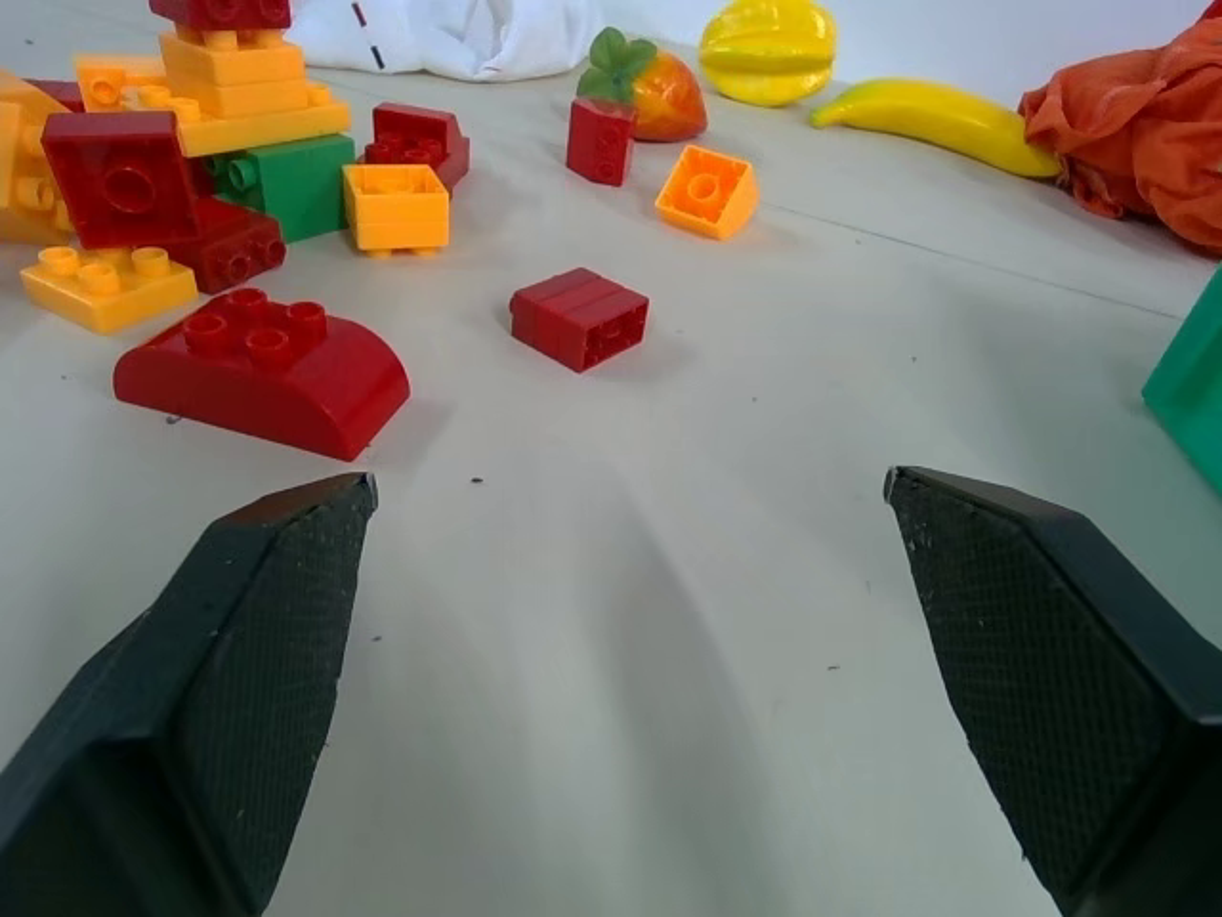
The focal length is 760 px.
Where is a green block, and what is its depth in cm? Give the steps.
Pixel: (294, 186)
Opposite edges: (278, 144), (296, 241)
Size in pixels = sqrt((296 - 278)^2 + (241 - 144)^2) = 99 px
Real size ≈ 3.3 cm
Depth = focal length * real size / size in pixels = 760 * 3.3 / 99 = 25.3 cm
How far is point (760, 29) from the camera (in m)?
0.501
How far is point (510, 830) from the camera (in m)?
0.114
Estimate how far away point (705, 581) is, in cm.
16.0
